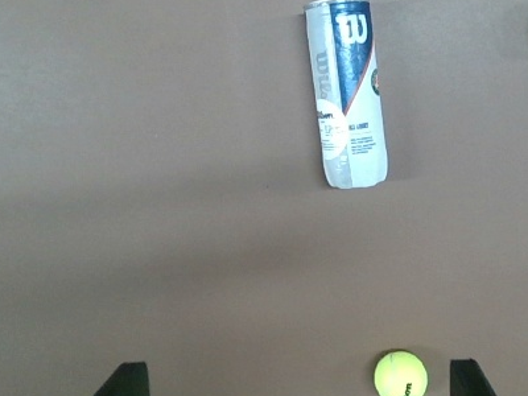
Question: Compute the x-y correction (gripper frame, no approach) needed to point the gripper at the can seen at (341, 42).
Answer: Move the gripper 2cm to the right and 16cm up.

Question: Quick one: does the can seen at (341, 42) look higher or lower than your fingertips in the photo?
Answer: In the photo, the can seen at (341, 42) appears higher than the fingertips.

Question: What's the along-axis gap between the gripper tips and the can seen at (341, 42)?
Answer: 40cm from the fingertips.

